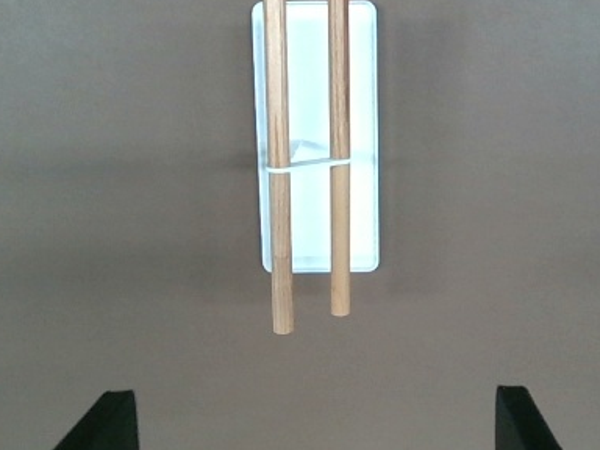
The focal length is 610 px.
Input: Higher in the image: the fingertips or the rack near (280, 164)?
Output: the rack near (280, 164)
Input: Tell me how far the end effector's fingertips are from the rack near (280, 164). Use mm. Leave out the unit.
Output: 241
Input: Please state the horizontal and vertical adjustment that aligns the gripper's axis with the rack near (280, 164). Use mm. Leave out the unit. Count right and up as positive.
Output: (-40, 46)
